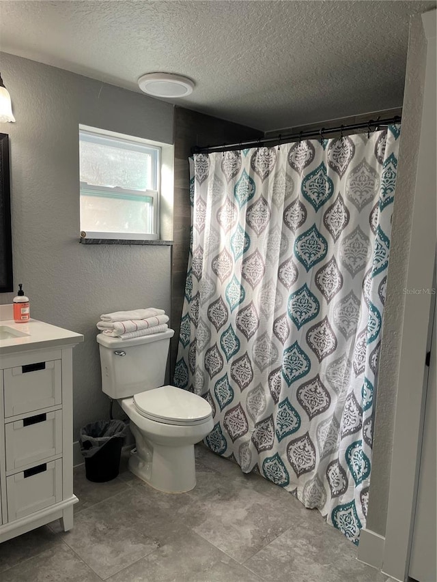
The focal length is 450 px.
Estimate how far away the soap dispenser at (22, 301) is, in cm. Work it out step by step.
Edge pixels: (20, 283), (22, 323)
True span ≈ 19.5 cm
Span in the image = √((22 - 20)² + (323 - 283)²) = 40 px
Distance from the camera = focal length · true span / span in the image = 450 · 19.5 / 40 = 219.4 cm
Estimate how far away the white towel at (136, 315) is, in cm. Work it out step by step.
Edge pixels: (100, 318), (164, 311)
True span ≈ 39.1 cm
Span in the image = √((164 - 100)² + (318 - 311)²) = 64 px
Distance from the camera = focal length · true span / span in the image = 450 · 39.1 / 64 = 274.9 cm
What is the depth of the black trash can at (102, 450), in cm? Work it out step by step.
Edge pixels: (102, 420), (102, 482)
True span ≈ 34.7 cm
Span in the image = 482 - 420 = 62 px
Distance from the camera = focal length · true span / span in the image = 450 · 34.7 / 62 = 251.9 cm
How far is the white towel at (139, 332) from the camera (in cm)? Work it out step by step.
Edge pixels: (106, 335), (168, 326)
True span ≈ 37.3 cm
Span in the image = √((168 - 106)² + (335 - 326)²) = 63 px
Distance from the camera = focal length · true span / span in the image = 450 · 37.3 / 63 = 266.4 cm
